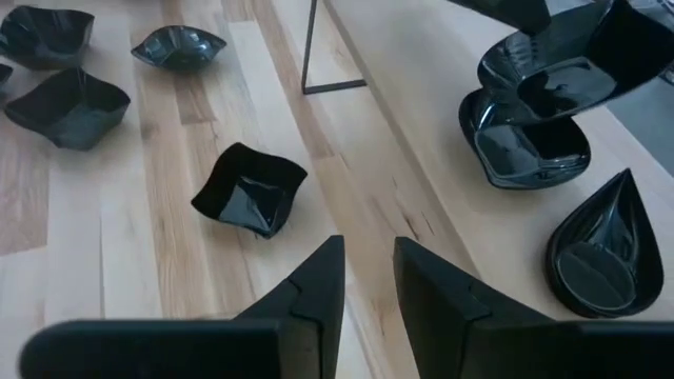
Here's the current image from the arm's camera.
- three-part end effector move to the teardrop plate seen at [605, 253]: right: 14.4 centimeters / down: 4.6 centimeters / forward: 7.4 centimeters
